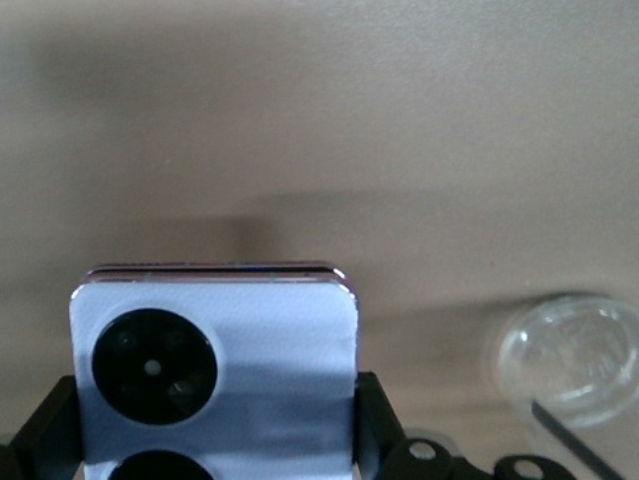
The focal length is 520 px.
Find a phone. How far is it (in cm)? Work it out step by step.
Location: (215, 371)
Opposite edges: (79, 390), (354, 390)
Span in the image = 354 - 79 = 275 px
Real span ≈ 7.2 cm
Depth = focal length * real span / span in the image = 520 * 7.2 / 275 = 13.6 cm
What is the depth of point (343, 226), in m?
0.200
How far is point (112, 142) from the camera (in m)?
0.191
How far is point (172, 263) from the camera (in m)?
0.139
